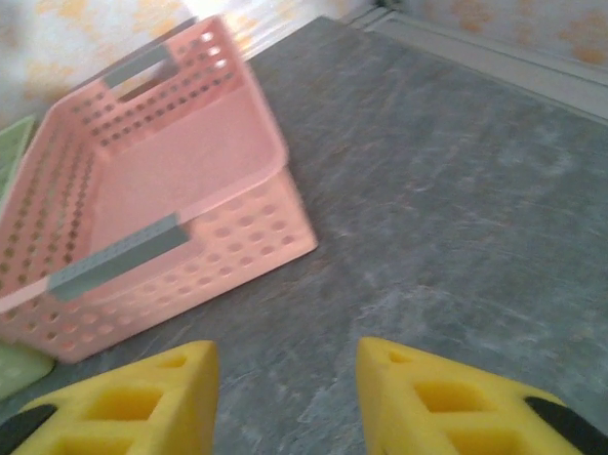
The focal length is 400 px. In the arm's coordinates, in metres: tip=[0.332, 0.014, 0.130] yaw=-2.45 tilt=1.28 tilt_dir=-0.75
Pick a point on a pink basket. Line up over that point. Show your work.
Pink basket: pixel (157, 199)
Where the gripper would land: below the image
Error right in the image ≈ -0.174 m
Error up in the image ≈ 0.227 m
Image right, in the arm's axes = (cos(yaw), sin(yaw)) = (cos(-2.45), sin(-2.45)) = (-0.770, -0.638)
Image up, in the arm's axes = (-sin(yaw), cos(yaw)) = (0.638, -0.770)
Move = error right × image right + error up × image up = -0.174 × (-0.770, -0.638) + 0.227 × (0.638, -0.770) = (0.279, -0.064) m
Target = tip + move = (0.332, 0.014) + (0.279, -0.064) = (0.611, -0.050) m
Distance to move = √(0.279² + (-0.064)²) = 0.286 m
Lined up before the move (within 0.02 m)? 0.286 ≥ 0.02, so no
